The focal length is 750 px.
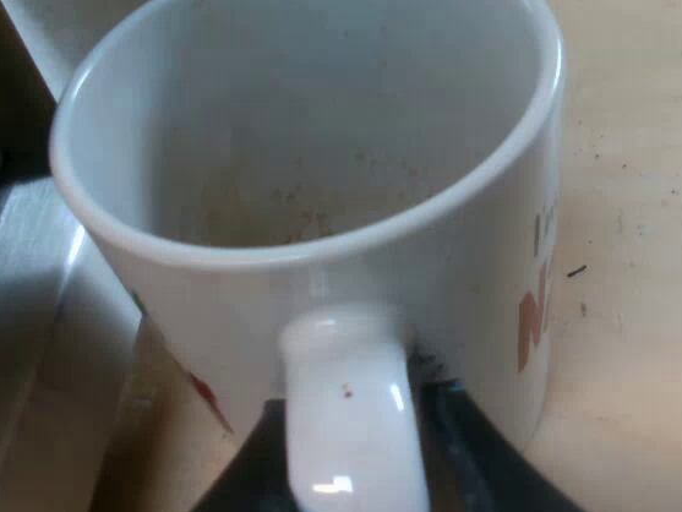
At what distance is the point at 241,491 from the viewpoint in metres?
0.081

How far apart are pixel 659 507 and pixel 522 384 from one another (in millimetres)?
46

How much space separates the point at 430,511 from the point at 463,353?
4.1 cm

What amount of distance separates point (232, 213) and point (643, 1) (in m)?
0.191

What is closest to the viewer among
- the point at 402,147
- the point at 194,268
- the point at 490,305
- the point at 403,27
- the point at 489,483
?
the point at 489,483

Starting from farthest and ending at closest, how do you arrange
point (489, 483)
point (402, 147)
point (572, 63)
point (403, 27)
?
point (572, 63), point (402, 147), point (403, 27), point (489, 483)

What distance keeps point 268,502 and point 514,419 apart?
0.086 m

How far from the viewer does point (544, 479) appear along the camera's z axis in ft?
0.261

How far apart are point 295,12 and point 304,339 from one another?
74 millimetres

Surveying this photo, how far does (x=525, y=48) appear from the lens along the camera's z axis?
0.128 metres

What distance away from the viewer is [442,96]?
15.3 cm

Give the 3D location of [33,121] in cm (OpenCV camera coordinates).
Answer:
(-7.2, -3.2, 18.1)

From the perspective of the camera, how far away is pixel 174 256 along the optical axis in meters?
0.100

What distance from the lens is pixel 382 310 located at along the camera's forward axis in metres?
0.109

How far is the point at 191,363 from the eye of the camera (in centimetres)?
12.6

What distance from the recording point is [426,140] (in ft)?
0.536

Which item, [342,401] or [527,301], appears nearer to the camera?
[342,401]

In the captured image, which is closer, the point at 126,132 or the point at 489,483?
the point at 489,483

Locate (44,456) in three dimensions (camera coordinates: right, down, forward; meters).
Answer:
(-0.059, 0.040, 0.152)

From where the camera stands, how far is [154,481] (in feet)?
0.599

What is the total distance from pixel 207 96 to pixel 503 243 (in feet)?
0.237

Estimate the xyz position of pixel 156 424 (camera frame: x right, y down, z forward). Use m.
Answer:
(-0.047, 0.043, 0.193)

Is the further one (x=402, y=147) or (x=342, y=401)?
(x=402, y=147)
